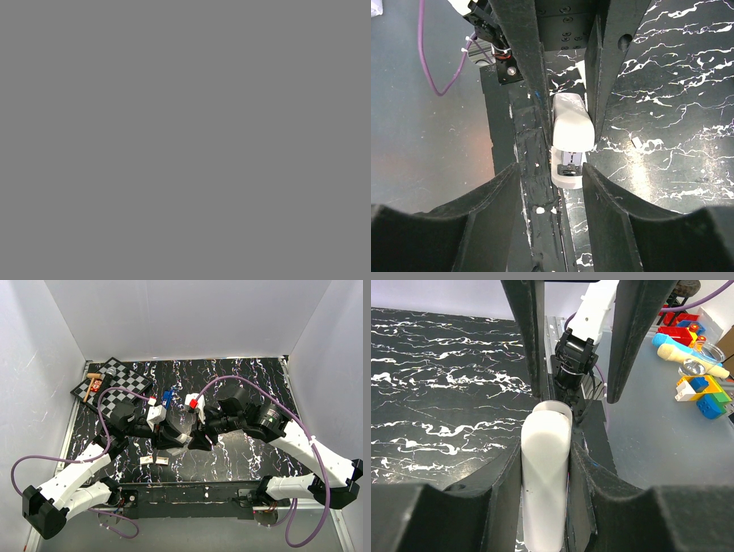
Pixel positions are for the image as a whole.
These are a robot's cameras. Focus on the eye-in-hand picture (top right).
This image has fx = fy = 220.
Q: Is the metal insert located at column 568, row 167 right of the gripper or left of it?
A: Going by the photo, right.
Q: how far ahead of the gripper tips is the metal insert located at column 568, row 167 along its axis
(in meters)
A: The metal insert located at column 568, row 167 is 0.008 meters ahead.
